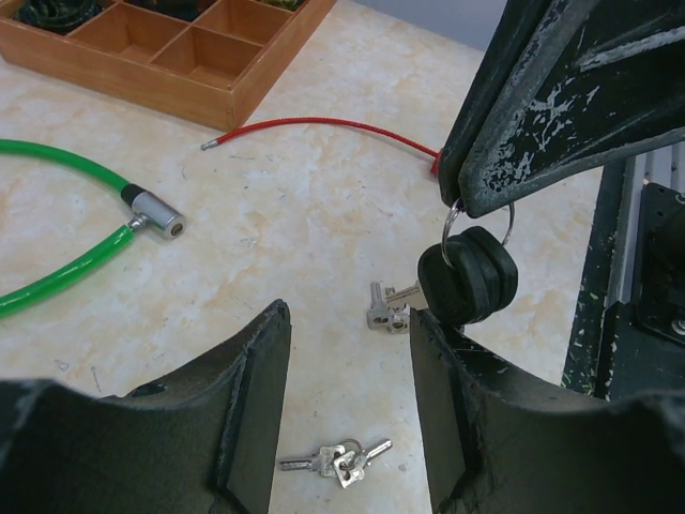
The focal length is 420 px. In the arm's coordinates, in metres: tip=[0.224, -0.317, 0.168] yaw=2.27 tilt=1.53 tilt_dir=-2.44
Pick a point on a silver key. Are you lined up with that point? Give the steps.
Silver key: at (350, 465)
Spot straight below the gripper: (329, 431)
Gap right in the picture: about 0.013 m
Gap up in the picture: about -0.020 m
Picture right, in the arm's axes = (cos(yaw), sin(yaw)) = (cos(2.27), sin(2.27)) = (-0.644, 0.765)
Picture up, in the arm's axes = (-sin(yaw), cos(yaw)) = (-0.765, -0.644)
Move = gap right * picture right + gap up * picture up = 0.013 * (-0.644, 0.765) + (-0.020) * (-0.765, -0.644) = (0.007, 0.023) m
Target = tip + move = (0.224, -0.317) + (0.007, 0.023) = (0.231, -0.294) m
Distance to move = sqrt(0.007^2 + 0.023^2) = 0.024 m
Lined up (within 0.02 m)? 0.024 >= 0.02, so no
